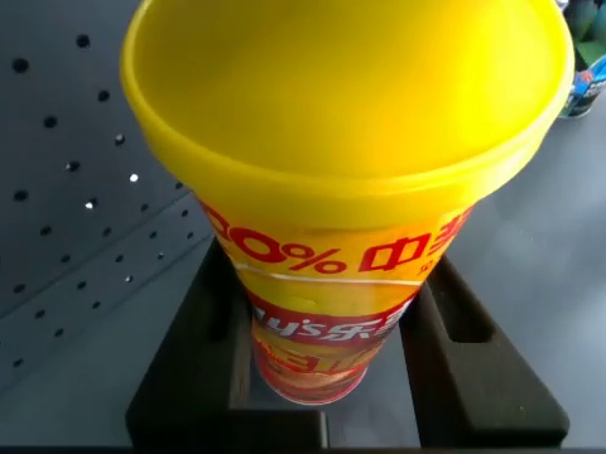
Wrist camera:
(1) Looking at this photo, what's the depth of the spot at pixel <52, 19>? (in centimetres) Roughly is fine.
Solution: The depth is 17 centimetres.
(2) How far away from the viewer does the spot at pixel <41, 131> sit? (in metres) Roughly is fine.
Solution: 0.18 metres, roughly.
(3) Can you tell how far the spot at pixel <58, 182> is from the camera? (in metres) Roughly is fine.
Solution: Close to 0.20 metres.
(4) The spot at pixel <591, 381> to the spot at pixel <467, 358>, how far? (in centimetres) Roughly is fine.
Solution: About 23 centimetres.
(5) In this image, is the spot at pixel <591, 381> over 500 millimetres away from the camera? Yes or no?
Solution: No.
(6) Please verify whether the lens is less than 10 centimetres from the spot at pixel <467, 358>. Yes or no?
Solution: Yes.
